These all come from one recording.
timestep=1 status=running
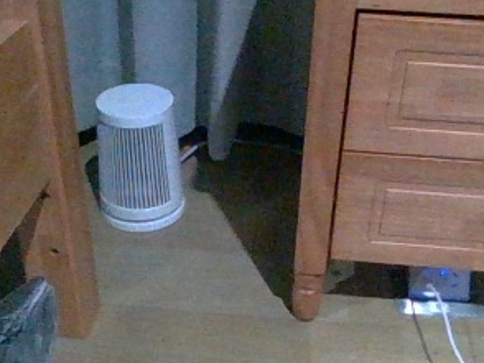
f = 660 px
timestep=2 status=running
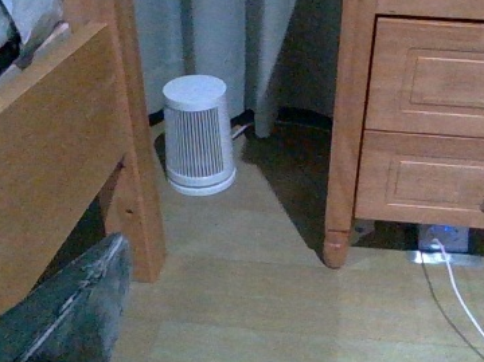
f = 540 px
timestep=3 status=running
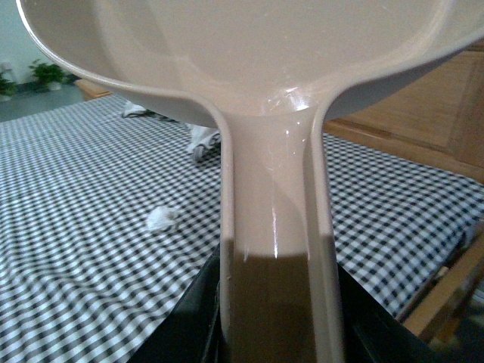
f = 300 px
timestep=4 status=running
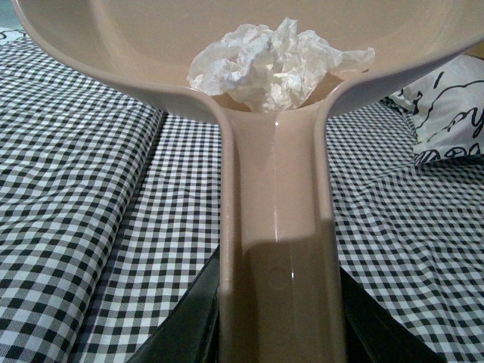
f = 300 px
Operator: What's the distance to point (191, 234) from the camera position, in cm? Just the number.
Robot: 49.5
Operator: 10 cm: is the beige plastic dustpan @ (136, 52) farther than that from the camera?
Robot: Yes.
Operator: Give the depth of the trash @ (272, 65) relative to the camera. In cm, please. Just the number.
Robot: 12.1
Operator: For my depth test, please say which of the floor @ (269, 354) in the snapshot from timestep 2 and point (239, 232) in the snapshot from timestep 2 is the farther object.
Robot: point (239, 232) in the snapshot from timestep 2
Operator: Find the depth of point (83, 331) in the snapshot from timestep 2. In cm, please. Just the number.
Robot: 8.8
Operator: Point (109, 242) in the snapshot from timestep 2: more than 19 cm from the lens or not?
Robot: No.
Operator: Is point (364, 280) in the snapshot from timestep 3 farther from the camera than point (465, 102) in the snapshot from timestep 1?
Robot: No.
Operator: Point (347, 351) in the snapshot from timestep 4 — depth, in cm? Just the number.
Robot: 7.2
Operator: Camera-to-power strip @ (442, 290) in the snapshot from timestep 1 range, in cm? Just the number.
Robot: 82.5
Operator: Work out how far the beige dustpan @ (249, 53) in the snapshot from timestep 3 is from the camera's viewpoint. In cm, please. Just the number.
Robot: 16.4
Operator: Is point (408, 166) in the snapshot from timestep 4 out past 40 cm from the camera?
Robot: Yes.
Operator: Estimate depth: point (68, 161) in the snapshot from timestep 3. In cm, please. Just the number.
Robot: 83.5
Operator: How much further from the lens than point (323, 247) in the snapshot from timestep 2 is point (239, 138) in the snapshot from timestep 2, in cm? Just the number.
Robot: 21.7
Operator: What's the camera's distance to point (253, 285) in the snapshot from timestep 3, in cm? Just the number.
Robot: 8.2
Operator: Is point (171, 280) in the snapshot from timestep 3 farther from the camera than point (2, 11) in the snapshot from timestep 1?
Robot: No.
